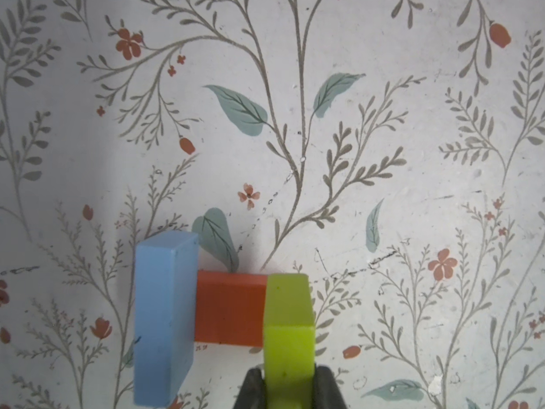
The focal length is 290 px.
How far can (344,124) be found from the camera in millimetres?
140

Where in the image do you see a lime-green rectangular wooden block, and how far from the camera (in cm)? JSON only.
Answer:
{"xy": [289, 316], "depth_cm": 8.4}

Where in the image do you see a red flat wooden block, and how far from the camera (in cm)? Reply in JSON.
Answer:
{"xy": [229, 310], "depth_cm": 13.8}

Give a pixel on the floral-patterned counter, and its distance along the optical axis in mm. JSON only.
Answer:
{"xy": [487, 140], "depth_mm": 133}

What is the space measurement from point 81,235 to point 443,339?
7.66 inches

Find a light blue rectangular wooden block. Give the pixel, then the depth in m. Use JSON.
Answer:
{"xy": [164, 316], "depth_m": 0.112}

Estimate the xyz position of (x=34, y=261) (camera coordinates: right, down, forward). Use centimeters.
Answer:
(-12.5, 2.9, 16.3)

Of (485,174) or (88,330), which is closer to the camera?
(485,174)

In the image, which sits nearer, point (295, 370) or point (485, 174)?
point (295, 370)

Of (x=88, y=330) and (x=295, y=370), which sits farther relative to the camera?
(x=88, y=330)

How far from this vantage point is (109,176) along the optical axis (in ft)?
0.507

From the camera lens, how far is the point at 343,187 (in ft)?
0.467

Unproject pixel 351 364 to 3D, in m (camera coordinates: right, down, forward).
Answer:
(0.042, 0.080, 0.150)

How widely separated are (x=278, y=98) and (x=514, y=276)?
0.144m

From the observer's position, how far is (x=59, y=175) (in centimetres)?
15.7

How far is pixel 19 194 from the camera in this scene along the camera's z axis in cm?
16.0

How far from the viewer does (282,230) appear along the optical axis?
0.148 m

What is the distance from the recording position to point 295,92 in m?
0.141

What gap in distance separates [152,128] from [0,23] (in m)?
0.086

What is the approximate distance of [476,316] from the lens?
5.53 inches

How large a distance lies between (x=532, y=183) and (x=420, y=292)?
0.072m
